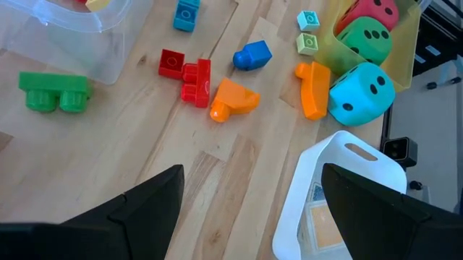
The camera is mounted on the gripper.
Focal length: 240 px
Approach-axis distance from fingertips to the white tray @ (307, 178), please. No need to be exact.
about 7 in
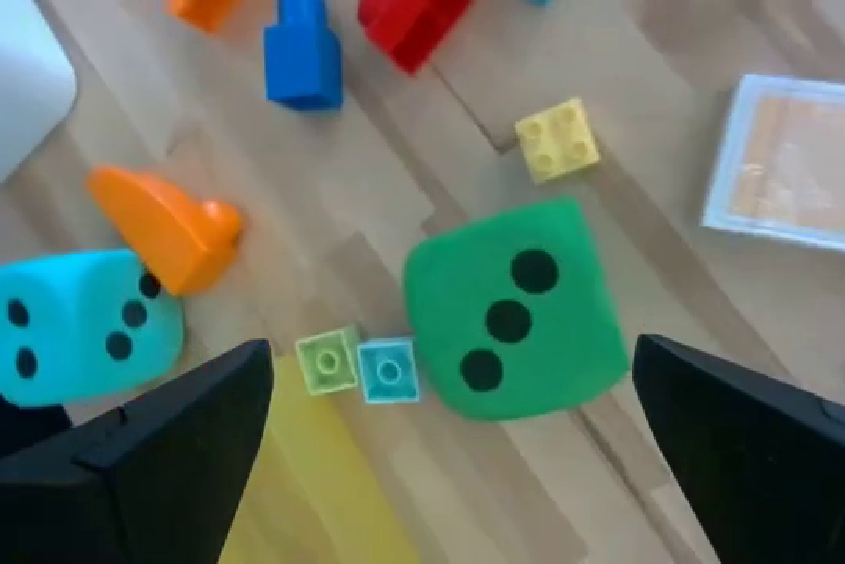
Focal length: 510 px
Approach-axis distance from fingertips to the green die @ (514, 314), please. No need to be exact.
about 3 in
